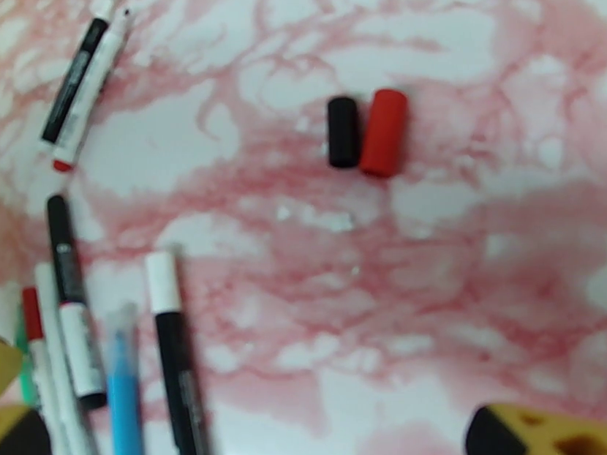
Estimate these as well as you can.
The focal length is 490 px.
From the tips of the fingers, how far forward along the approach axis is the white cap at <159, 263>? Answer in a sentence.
The white cap at <159, 263> is 147 millimeters ahead.

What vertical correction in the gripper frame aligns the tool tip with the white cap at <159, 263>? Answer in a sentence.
It's 54 millimeters down in the gripper's frame.

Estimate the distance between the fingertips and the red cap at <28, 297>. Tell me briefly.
256 millimeters, roughly.

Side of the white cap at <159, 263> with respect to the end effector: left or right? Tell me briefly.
My answer: left.

